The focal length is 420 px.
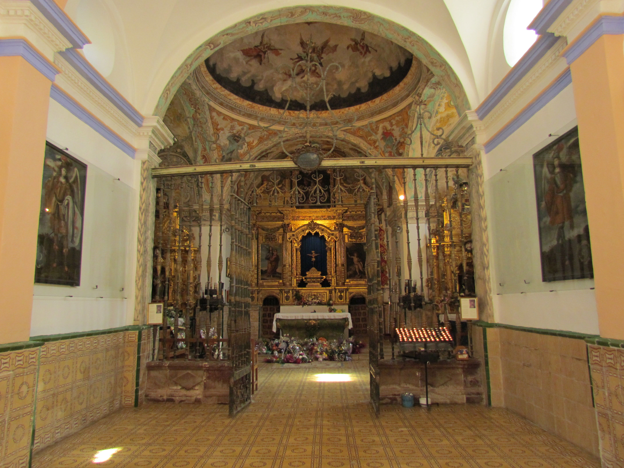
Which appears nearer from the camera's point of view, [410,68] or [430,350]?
[430,350]

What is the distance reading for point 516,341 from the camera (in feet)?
17.8

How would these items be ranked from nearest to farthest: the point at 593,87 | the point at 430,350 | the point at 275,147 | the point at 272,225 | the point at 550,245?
the point at 593,87
the point at 550,245
the point at 430,350
the point at 275,147
the point at 272,225

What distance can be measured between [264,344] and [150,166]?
790cm

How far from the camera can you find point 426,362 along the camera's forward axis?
5758mm

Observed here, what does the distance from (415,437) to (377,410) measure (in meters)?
0.91

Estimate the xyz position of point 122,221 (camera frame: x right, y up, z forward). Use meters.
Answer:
(-2.78, 0.19, 6.24)

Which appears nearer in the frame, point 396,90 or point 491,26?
point 491,26

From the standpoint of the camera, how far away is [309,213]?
1678 cm

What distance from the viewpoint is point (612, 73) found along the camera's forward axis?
3539 mm

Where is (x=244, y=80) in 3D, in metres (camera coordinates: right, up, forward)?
(-2.04, 4.63, 12.75)

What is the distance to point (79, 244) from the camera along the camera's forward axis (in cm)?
513

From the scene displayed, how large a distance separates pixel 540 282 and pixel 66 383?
5.52 m

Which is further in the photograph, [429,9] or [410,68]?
[410,68]

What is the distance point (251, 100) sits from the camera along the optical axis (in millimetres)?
13047

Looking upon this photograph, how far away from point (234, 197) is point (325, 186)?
34.1ft

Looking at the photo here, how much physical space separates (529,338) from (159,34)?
682 cm

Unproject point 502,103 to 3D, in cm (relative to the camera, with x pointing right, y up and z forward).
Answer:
(257, 176, 570)

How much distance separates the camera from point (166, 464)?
155 inches

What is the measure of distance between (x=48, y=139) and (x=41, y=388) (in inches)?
103

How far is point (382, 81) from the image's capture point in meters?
12.8

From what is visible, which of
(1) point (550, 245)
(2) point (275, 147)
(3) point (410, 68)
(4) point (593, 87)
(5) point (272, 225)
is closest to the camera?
(4) point (593, 87)

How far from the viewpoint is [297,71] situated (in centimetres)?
1302
